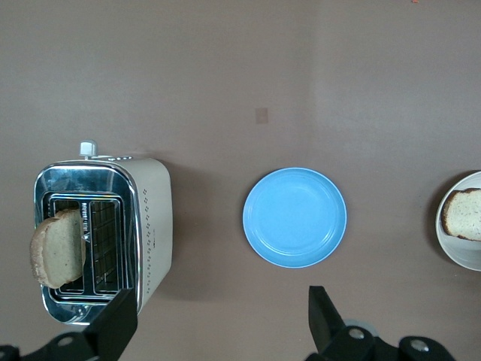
Gust hitting the toaster on its centre-facing side: would it move right or left in the photo?
(a) right (b) left
-> (b)
If the gripper's shell got scuffed by the toaster, which side, left or right in the camera's view, would the scuff least likely be on?
(a) right (b) left
-> (a)
